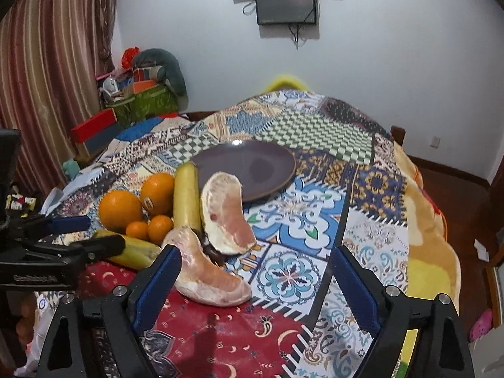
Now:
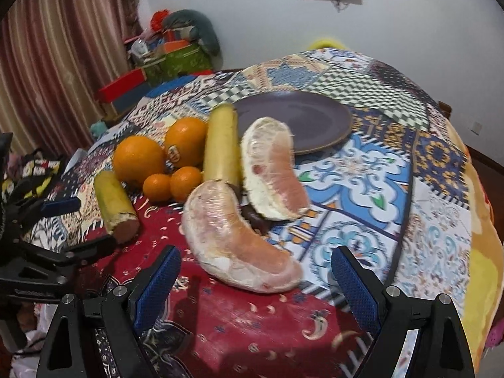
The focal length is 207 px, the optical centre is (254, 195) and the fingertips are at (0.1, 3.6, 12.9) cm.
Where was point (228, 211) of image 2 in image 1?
[193, 250]
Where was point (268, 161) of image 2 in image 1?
[222, 209]
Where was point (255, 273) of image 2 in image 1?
[216, 292]
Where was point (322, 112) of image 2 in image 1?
[270, 160]
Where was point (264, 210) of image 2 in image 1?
[220, 247]
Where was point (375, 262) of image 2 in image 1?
[309, 279]
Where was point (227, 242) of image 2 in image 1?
[195, 272]
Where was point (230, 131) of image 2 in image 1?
[193, 185]
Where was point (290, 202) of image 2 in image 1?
[240, 240]
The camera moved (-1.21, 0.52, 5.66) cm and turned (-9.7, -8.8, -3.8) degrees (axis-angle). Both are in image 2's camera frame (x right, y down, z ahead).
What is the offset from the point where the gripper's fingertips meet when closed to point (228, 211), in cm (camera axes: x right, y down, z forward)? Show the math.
In image 1: (193, 250)
Lens distortion: small
With the camera's turn undone = (193, 250) rotated by (9.7, 8.8, 3.8) degrees = (225, 210)
Disparity in x = 225 - 228 = -3 px, too small to triangulate
Depth ≈ 14.8 cm
Right of the camera = (x - centre x) × depth / focal length = (228 - 254) × 14.8 / 207 = -1.9 cm
Down from the camera = (y - centre y) × depth / focal length = (211 - 195) × 14.8 / 207 = 1.1 cm
Offset = (right, down, depth) - fingertips = (-1.9, 1.1, 14.8) - (0.1, 3.6, 12.9) = (-2.0, -2.5, 1.9) cm
Between the fingers? no
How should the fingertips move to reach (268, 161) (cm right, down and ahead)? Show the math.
In image 1: (222, 209)
Lens distortion: small
With the camera's turn undone = (222, 209) rotated by (9.7, 8.8, 3.8) degrees = (254, 173)
Disparity in x = 254 - 268 = -14 px
Pixels from centre = 254 - 254 = 0 px
Depth = (focal length × move right - pixels from centre × move ahead) / disparity = (207 × (-1.21) - 0 × 5.66) / (-14) = (-250.47 - 0) / (-14) = -250.47 / (-14) = 17.9 cm
Right of the camera = (x - centre x) × depth / focal length = (268 - 254) × 17.9 / 207 = 1.2 cm
Down from the camera = (y - centre y) × depth / focal length = (161 - 195) × 17.9 / 207 = -2.9 cm
Offset = (right, down, depth) - fingertips = (1.2, -2.9, 17.9) - (0.1, 3.6, 12.9) = (1.1, -6.5, 5.0) cm
Between the fingers? no
